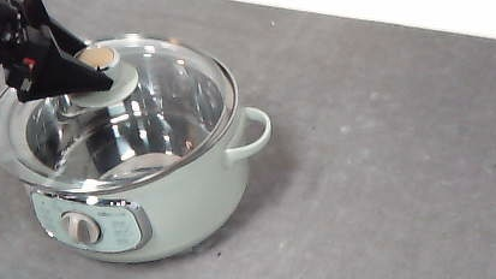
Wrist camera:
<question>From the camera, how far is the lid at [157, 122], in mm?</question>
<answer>634 mm</answer>
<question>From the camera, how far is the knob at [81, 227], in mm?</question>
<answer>502 mm</answer>
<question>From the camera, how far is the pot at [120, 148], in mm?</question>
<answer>644 mm</answer>
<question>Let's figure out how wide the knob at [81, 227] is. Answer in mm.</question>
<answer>33 mm</answer>
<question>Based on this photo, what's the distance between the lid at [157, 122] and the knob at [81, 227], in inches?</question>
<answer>7 in</answer>
